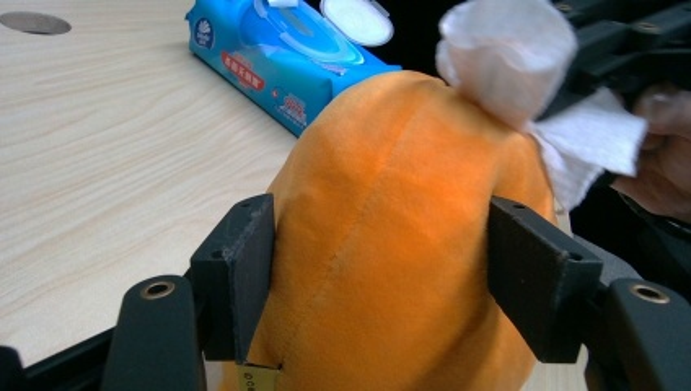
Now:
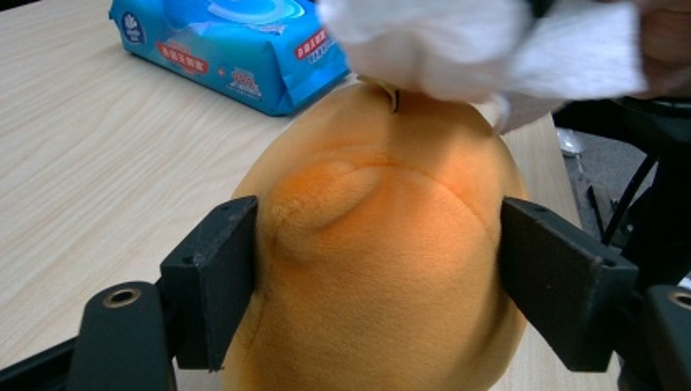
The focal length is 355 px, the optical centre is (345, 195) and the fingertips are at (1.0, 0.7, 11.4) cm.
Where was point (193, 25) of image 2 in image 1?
[262, 45]
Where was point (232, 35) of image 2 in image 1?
[296, 64]
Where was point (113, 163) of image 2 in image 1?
[151, 149]
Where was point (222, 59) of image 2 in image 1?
[279, 82]
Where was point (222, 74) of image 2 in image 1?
[275, 95]
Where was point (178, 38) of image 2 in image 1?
[245, 53]
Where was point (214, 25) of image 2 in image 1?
[282, 51]
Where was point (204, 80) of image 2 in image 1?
[256, 96]
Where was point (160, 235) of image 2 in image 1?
[178, 231]
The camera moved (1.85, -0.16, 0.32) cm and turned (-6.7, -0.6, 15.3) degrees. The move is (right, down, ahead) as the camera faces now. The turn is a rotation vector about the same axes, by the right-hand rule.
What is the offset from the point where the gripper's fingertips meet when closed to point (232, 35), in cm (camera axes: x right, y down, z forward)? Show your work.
In image 1: (296, 64)
Lens distortion: small
Without the rotation = (296, 64) rotated by (6.7, 0.6, -15.3) degrees = (257, 34)
Disparity in x = 257 − 232 = 25 px
Pixels from centre = 257 − 345 = -88 px
Depth = (focal length × move right − pixels from centre × move ahead) / disparity = (355 × 1.85 − (-88) × 0.32) / 25 = (656.75 − (-28.16)) / 25 = 684.91 / 25 = 27.4 cm
Right of the camera ≈ -8.8 cm
Down from the camera ≈ -12.5 cm
From the fingertips = (right, down, depth) − fingertips = (-8.8, -12.5, 27.4) − (1.0, 0.7, 11.4) = (-9.8, -13.2, 16.0) cm
Between the fingers? no
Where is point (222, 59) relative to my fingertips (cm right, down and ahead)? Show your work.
In image 1: (279, 82)
Lens distortion: small
Without the rotation = (279, 82) rotated by (6.7, 0.6, -15.3) degrees = (246, 57)
Disparity in x = 246 − 222 = 24 px
Pixels from centre = 246 − 345 = -99 px
Depth = (focal length × move right − pixels from centre × move ahead) / disparity = (355 × 1.85 − (-99) × 0.32) / 24 = (656.75 − (-31.68)) / 24 = 688.43 / 24 = 28.7 cm
Right of the camera = (x − centre x) × depth / focal length = (222 − 345) × 28.7 / 355 = -9.9 cm
Down from the camera = (y − centre y) × depth / focal length = (59 − 195) × 28.7 / 355 = -11.0 cm
From the fingertips = (right, down, depth) − fingertips = (-9.9, -11.0, 28.7) − (1.0, 0.7, 11.4) = (-10.9, -11.7, 17.3) cm
Between the fingers? no
